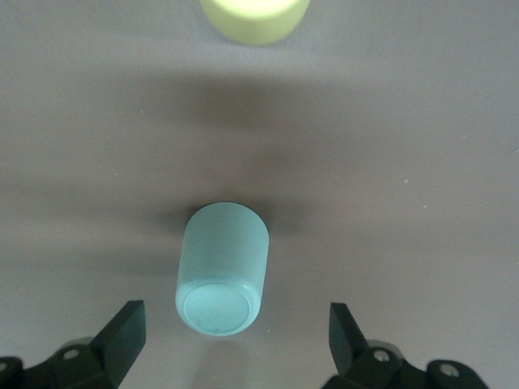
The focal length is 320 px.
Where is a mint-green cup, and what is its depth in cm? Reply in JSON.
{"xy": [223, 267], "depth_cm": 19.8}
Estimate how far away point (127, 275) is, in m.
0.290
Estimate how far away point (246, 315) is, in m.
0.204
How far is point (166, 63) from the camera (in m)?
0.217
